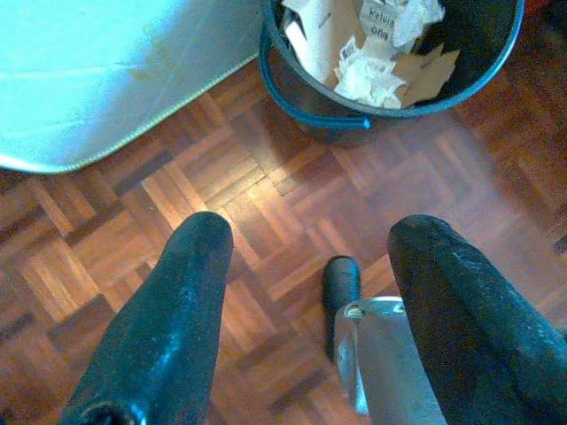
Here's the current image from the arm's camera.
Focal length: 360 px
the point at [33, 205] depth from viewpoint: 65.5 centimeters
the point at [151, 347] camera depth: 5.5 centimeters
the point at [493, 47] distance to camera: 41.4 centimeters
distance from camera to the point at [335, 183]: 66.1 centimeters
